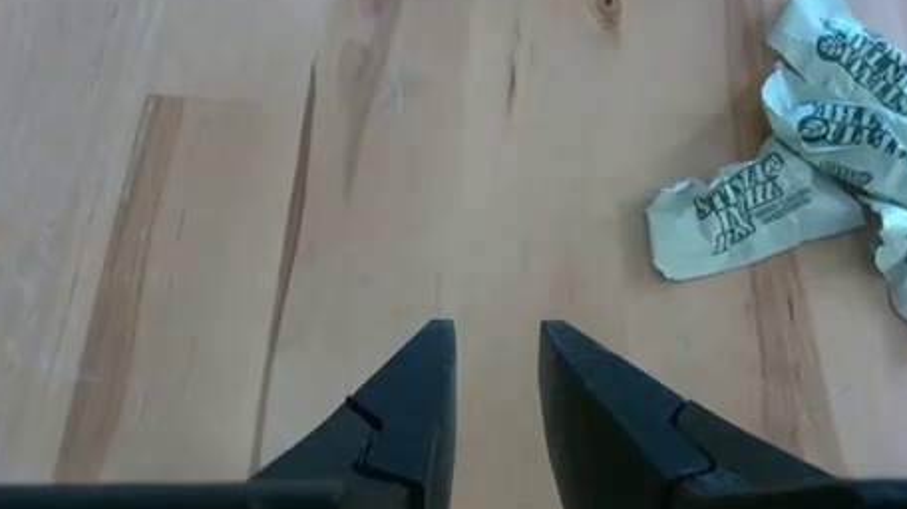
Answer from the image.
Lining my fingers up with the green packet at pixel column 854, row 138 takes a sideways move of 97 millimeters right.
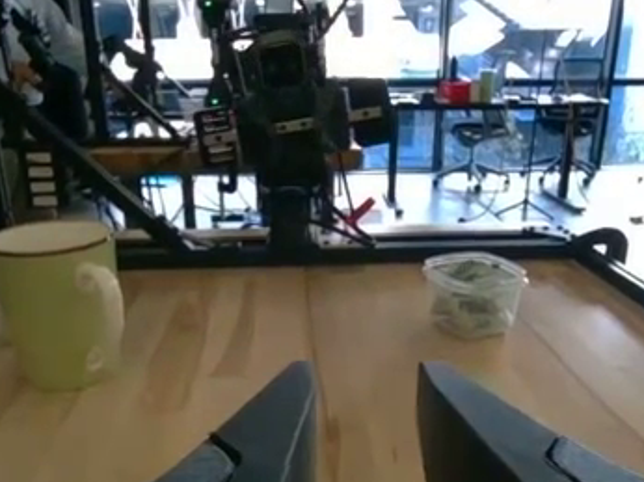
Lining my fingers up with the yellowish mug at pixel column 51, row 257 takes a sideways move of 205 millimeters left.
